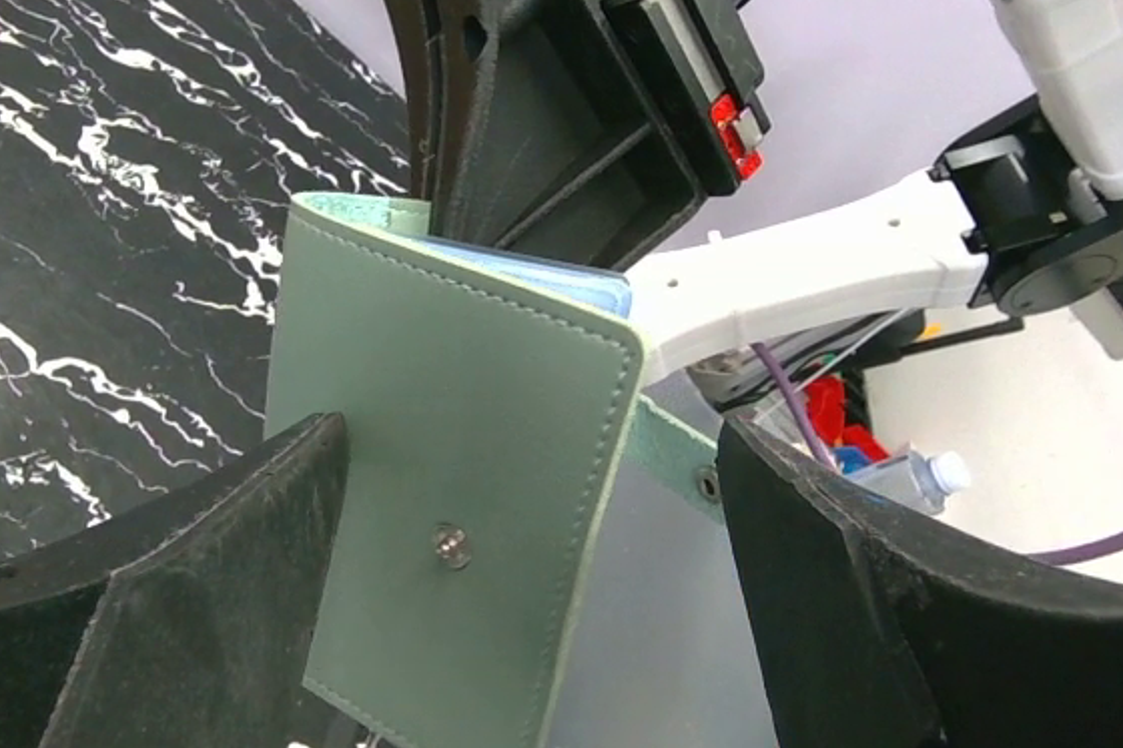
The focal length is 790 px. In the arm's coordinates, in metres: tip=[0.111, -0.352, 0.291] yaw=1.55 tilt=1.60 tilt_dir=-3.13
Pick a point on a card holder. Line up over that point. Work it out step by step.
Card holder: pixel (446, 496)
Going straight down, the gripper lands at: (61, 741)
Offset right in the picture ≈ -0.012 m (measured in the arm's xy plane; from this camera angle, the point appears right of the landing spot)
Offset up in the picture ≈ -0.014 m (measured in the arm's xy plane; from this camera angle, the point appears above the landing spot)
Picture right, in the arm's axes = (cos(yaw), sin(yaw)) = (cos(1.55), sin(1.55)) = (0.021, 1.000)
Picture up, in the arm's axes = (-sin(yaw), cos(yaw)) = (-1.000, 0.021)
Move = offset right · picture right + offset up · picture up = -0.012 · (0.021, 1.000) + (-0.014) · (-1.000, 0.021) = (0.014, -0.012) m
New position = tip + move = (0.111, -0.352) + (0.014, -0.012) = (0.125, -0.364) m
Length of the move = √(0.014² + (-0.012)²) = 0.018 m
Lined up before moving (within 0.02 m)? 0.018 < 0.02, so yes
